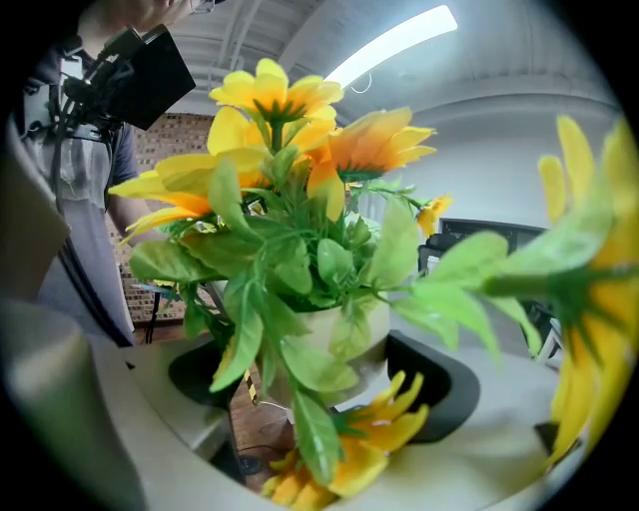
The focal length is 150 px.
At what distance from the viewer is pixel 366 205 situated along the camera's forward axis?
84.65 inches

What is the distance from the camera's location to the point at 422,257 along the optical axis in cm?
147.8

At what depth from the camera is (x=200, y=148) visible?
1.105 meters

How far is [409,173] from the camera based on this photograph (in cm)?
177.1

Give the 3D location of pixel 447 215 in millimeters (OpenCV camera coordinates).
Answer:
(1544, -475, 1438)

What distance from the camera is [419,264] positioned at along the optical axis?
4.892ft

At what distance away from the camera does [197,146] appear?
108.0cm

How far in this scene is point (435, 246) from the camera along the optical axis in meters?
1.382

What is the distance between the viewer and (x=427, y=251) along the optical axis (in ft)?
4.752

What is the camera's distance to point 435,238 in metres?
1.382
